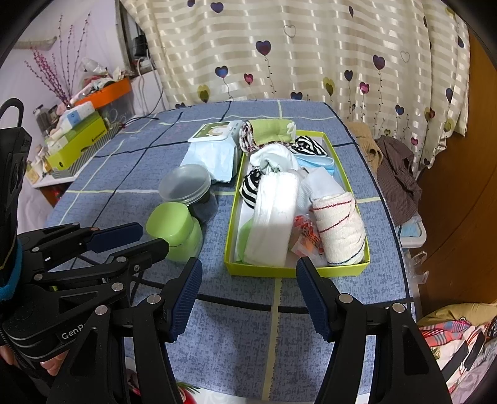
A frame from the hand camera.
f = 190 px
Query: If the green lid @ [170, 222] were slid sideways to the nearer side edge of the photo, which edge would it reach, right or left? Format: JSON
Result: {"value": "left"}
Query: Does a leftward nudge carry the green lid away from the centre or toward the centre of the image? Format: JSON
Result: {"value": "away from the centre"}
